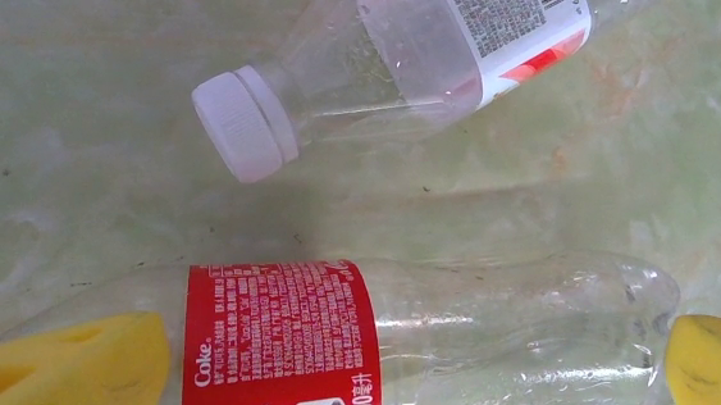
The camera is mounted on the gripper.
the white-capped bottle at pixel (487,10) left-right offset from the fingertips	0.020m right
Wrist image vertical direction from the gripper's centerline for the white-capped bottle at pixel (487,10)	Up
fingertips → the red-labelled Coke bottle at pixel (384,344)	0.038m
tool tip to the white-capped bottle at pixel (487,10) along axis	0.081m
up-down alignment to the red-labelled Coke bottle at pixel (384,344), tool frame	0.032m down
